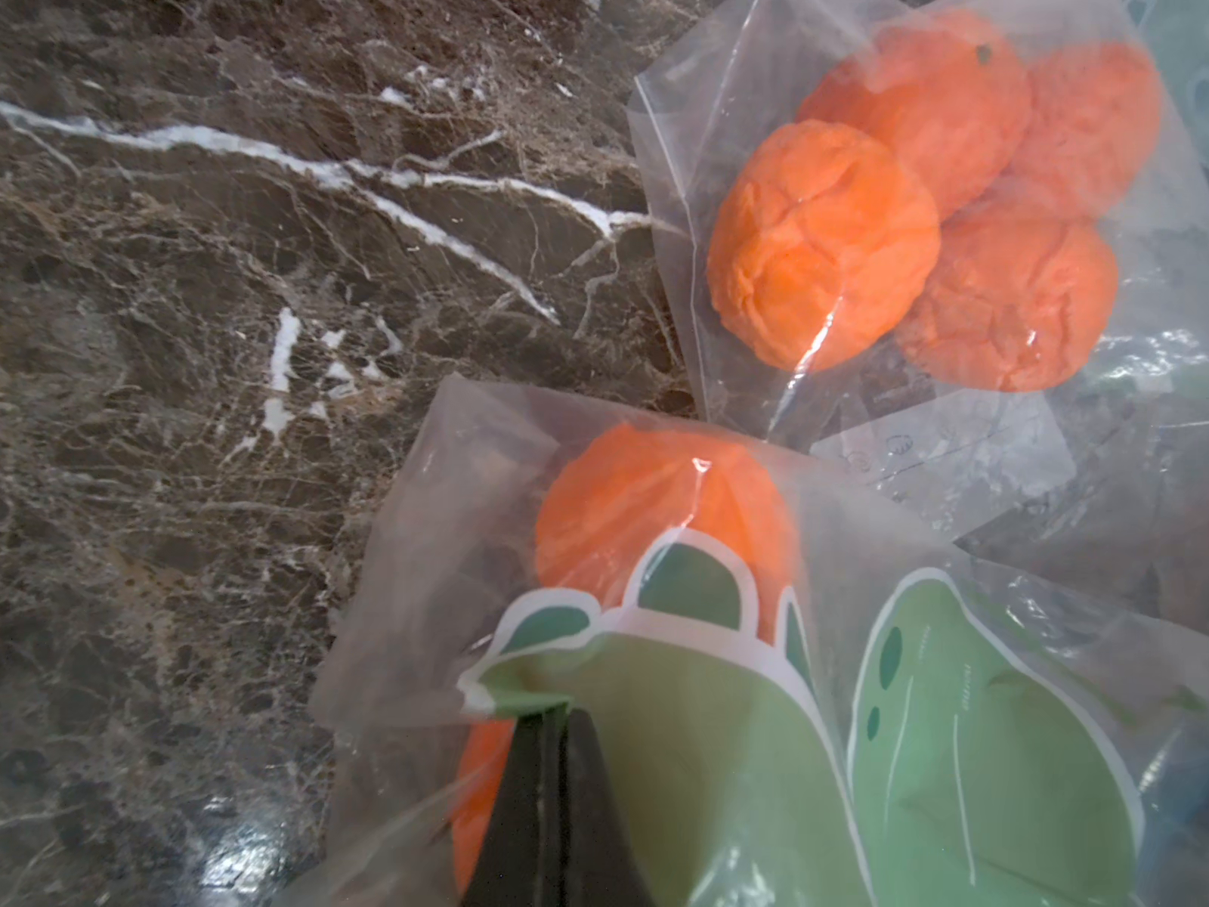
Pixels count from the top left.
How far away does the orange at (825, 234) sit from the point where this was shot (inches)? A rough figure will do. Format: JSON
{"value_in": 6}
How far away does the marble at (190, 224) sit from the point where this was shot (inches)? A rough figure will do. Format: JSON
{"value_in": 6}
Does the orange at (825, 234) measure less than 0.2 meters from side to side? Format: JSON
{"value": true}
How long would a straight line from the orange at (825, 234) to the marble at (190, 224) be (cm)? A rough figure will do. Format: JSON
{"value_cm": 20}
